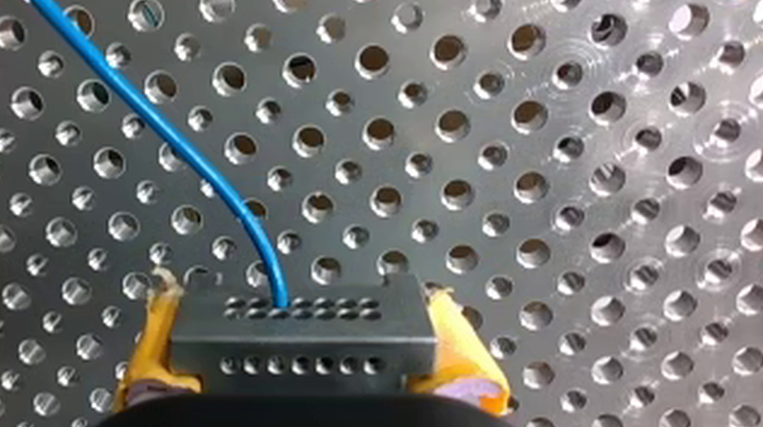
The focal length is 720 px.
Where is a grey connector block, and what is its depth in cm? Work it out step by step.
Pixel: (346, 343)
Edges: (172, 334), (433, 334)
Span in the image = 433 − 172 = 261 px
Real span ≈ 4.0 cm
Depth = focal length × real span ÷ span in the image = 720 × 4.0 ÷ 261 = 11.0 cm
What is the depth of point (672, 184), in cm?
20.1
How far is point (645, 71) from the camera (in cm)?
19.3
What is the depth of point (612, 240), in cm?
20.9
